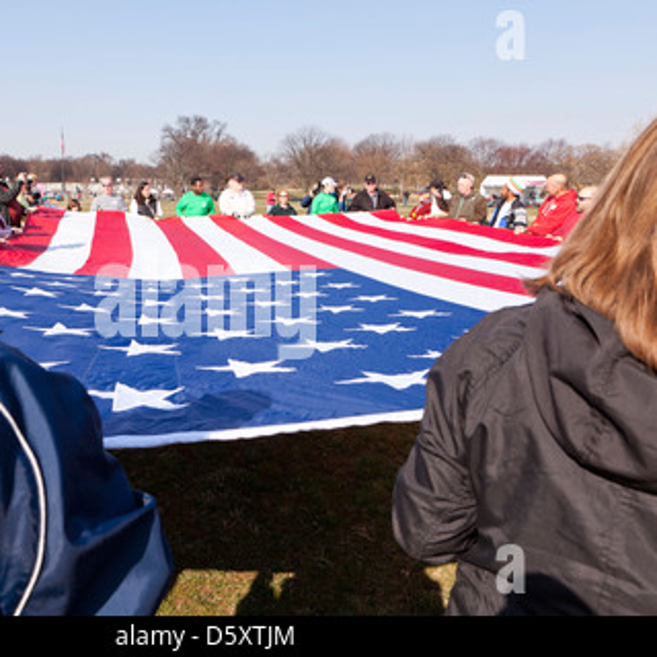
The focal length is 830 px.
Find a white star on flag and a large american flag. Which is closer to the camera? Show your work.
White star on flag: at (138, 399), depth ≈ 357.0 cm
Large american flag: at (241, 315), depth ≈ 482.1 cm
Depths: 357.0 < 482.1
Closer to the camera: white star on flag
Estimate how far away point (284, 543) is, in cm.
399.9
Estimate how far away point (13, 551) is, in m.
1.80
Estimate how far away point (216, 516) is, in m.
4.22
